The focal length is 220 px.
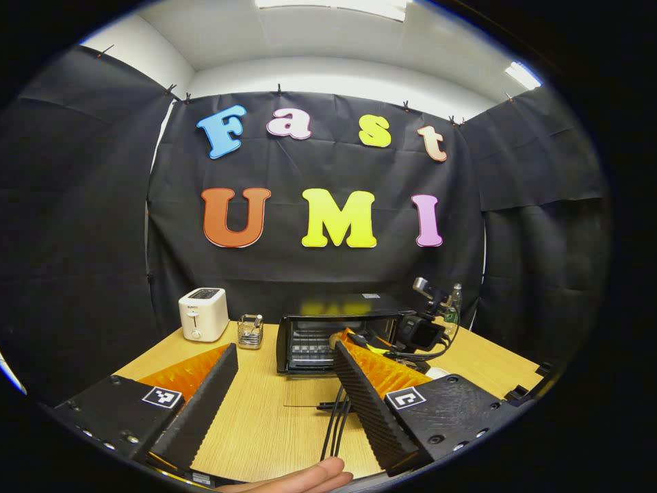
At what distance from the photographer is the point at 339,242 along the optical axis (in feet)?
3.013

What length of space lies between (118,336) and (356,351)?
1014 millimetres

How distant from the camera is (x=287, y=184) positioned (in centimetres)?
88.2

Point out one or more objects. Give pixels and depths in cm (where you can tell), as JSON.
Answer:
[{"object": "black electric oven", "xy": [334, 322]}, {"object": "small glass holder", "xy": [250, 331]}, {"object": "white toaster", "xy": [204, 313], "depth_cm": 52.1}]

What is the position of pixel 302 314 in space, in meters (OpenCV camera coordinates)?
(-0.050, 0.161, 0.432)

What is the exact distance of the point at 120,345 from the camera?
0.505 metres

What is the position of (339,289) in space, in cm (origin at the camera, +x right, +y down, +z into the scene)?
(4.9, 20.8, 91.1)

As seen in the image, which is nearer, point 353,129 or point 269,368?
point 269,368

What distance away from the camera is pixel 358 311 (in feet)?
1.534

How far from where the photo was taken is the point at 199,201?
2.627ft

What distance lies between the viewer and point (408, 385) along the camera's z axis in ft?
0.259

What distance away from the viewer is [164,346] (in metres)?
0.442

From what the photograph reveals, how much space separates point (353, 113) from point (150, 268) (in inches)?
52.22

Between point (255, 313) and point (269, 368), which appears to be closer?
point (269, 368)

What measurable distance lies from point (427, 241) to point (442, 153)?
1.973 ft

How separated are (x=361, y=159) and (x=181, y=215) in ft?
2.830

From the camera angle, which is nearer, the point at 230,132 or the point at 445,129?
the point at 230,132

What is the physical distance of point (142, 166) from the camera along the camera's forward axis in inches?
25.56
